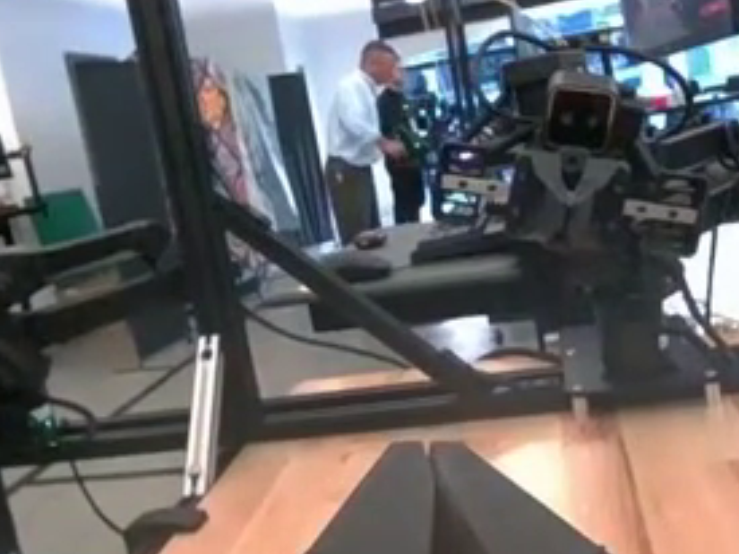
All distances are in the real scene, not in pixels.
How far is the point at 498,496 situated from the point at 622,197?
0.549 metres

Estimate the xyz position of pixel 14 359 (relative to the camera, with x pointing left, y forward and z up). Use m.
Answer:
(0.371, 0.899, -0.086)

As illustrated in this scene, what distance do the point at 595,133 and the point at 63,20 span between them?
198.67 inches

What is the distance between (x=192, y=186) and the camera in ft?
2.511

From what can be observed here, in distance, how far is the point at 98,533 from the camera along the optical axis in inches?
29.86

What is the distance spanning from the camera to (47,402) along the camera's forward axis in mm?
915

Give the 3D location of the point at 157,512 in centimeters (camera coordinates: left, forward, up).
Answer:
(17.0, 68.5, -18.8)

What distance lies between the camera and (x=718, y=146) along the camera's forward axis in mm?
635

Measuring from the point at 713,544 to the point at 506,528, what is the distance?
1.561ft

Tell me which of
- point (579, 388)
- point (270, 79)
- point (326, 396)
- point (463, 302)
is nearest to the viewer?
point (579, 388)

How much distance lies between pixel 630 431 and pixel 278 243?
34.0cm

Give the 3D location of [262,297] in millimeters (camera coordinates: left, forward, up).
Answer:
(108, 870, -21)

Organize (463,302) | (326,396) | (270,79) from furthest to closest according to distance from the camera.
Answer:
(270,79) > (463,302) > (326,396)

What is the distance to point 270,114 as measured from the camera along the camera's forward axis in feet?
15.162

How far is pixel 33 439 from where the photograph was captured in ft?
2.959

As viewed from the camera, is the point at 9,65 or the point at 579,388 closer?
the point at 579,388

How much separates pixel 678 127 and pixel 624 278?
0.146m

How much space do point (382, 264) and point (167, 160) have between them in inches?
20.13

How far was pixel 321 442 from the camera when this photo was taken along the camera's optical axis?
77.8 cm

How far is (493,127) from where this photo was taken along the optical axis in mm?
644

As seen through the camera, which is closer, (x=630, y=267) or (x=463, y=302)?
(x=630, y=267)

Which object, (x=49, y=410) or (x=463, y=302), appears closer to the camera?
(x=49, y=410)

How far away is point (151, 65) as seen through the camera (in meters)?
0.746
